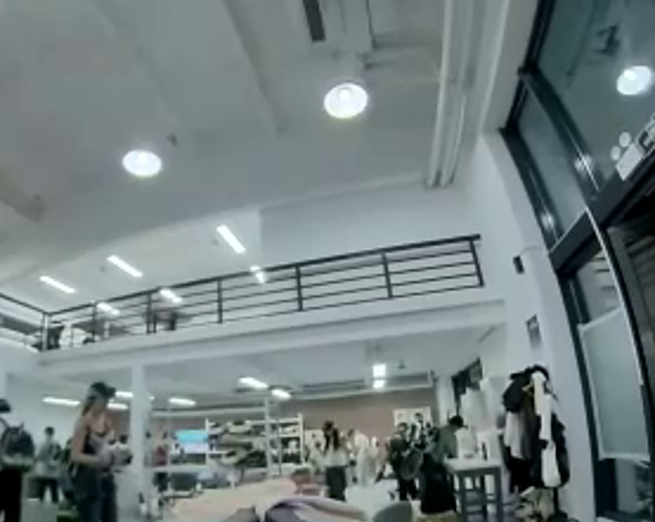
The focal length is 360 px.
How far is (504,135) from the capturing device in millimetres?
4371

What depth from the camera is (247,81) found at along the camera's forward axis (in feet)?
16.352

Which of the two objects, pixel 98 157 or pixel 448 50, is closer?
pixel 448 50

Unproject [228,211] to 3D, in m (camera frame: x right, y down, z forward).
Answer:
(-1.596, -0.847, 5.746)

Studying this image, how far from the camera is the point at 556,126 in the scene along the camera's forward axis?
3.189 metres

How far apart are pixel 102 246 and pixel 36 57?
3.416 meters

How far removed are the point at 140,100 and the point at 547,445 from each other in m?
6.431

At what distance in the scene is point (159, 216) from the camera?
587.2 cm

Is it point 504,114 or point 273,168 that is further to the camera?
point 273,168

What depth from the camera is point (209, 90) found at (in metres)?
4.965

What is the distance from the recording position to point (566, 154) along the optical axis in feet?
10.094

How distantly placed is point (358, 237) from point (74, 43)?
475.4 centimetres

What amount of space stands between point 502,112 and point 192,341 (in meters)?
4.999

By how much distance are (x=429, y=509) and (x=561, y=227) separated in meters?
3.220

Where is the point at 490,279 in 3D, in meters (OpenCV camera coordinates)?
(2.214, 0.203, 4.781)

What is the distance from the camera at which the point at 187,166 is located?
596.0 centimetres

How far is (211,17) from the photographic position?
13.470 feet

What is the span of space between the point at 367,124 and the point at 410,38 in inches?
57.55

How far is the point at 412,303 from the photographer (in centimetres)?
459.3

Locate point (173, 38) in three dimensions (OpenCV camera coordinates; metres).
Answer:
(-1.864, -2.999, 4.185)

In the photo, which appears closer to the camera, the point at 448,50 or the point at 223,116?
the point at 448,50
